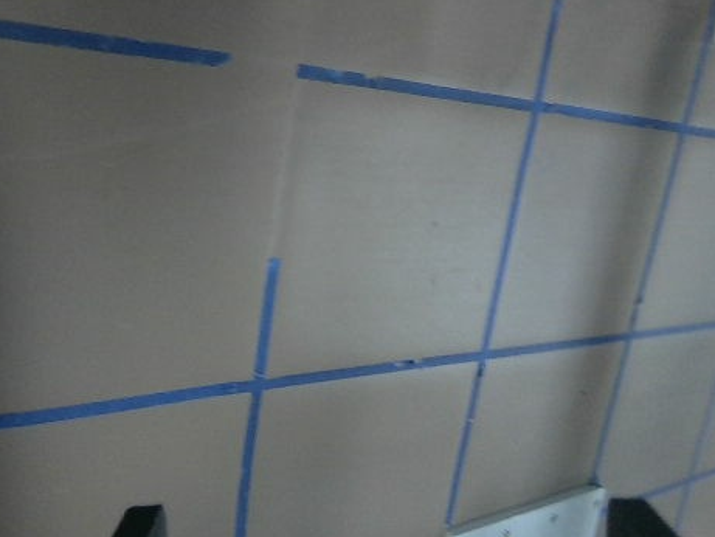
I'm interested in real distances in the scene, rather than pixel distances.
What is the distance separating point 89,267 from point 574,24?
1.493 ft

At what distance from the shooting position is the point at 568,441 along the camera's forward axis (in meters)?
0.808

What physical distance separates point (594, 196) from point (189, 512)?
47.4 cm

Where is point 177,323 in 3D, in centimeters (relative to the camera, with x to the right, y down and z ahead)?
(-13.1, 4.0, 51.8)

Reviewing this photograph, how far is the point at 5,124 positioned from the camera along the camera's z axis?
1.355 ft

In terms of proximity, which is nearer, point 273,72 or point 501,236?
point 273,72

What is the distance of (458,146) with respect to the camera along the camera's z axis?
604 millimetres

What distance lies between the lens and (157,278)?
0.500 meters

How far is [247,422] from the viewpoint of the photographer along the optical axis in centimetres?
57.0

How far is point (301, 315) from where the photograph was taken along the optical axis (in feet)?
1.870

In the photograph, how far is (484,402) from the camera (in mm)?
711

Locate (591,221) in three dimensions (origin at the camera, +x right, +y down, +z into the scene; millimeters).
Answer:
(232, -47, 724)

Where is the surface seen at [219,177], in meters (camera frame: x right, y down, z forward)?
(-0.097, -0.064, 0.501)

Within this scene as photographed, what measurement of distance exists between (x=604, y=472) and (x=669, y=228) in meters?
0.297

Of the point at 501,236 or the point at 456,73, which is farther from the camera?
the point at 501,236

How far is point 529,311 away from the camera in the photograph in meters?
0.714

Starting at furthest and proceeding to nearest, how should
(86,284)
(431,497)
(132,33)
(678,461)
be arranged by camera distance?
(678,461) > (431,497) > (86,284) > (132,33)

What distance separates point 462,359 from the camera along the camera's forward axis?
68.2 centimetres

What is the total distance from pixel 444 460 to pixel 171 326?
1.066ft

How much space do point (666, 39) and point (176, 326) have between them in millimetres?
539

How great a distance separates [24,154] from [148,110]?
8.2 centimetres

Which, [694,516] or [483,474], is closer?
[483,474]

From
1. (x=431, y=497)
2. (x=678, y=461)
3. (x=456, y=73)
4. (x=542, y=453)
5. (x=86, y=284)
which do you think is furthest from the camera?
(x=678, y=461)
